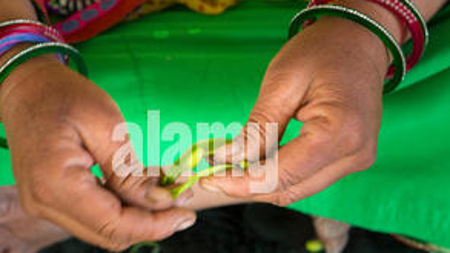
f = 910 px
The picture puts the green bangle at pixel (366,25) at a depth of fifty-three centimetres.
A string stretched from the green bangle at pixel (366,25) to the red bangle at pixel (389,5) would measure three centimetres.
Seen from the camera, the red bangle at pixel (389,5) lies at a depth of fifty-five centimetres.
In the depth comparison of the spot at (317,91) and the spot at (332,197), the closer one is the spot at (317,91).
